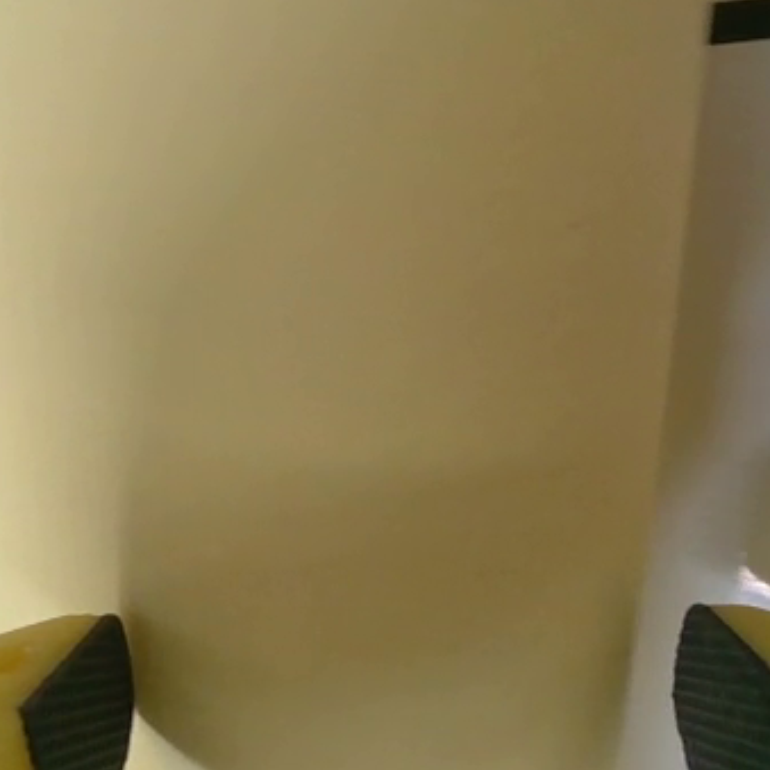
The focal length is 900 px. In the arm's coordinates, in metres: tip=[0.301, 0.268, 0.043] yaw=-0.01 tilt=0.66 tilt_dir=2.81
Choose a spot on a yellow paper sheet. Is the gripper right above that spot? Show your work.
Yellow paper sheet: pixel (280, 82)
Going straight down, the gripper lands at: (403, 656)
Error right in the picture ≈ -0.006 m
Error up in the picture ≈ 0.058 m
Picture right, in the arm's axes = (cos(yaw), sin(yaw)) = (cos(-0.01), sin(-0.01)) = (1.000, -0.010)
Picture up, in the arm's axes = (-sin(yaw), cos(yaw)) = (0.010, 1.000)
Move = error right × picture right + error up × picture up = -0.006 × (1.000, -0.010) + 0.058 × (0.010, 1.000) = (-0.005, 0.058) m
New position = tip + move = (0.301, 0.268) + (-0.005, 0.058) = (0.296, 0.326) m
Distance to move = √((-0.005)² + 0.058²) = 0.058 m
Lined up (within 0.02 m)? 0.058 ≥ 0.02, so no
